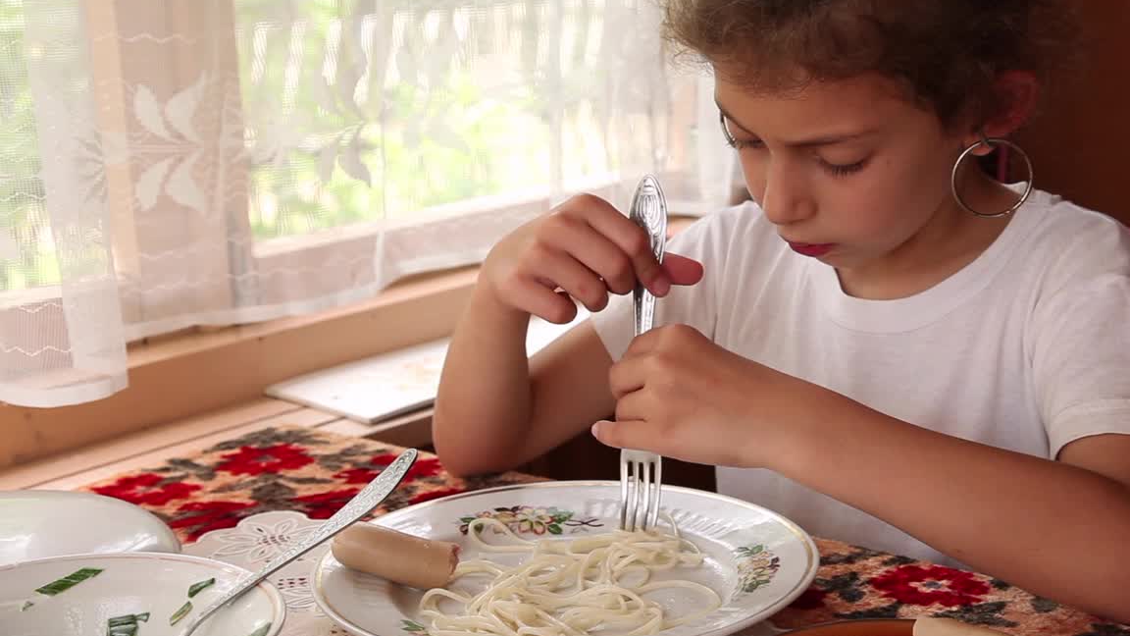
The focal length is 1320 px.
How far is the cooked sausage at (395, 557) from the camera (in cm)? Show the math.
Edge pixels: (332, 542), (455, 570)
Actual size: about 8.5 cm
Apparent size = sqrt((455 - 332)^2 + (570 - 542)^2) = 126 px
Distance from the camera = focal length * actual size / apparent size = 1320 * 8.5 / 126 = 89.0 cm
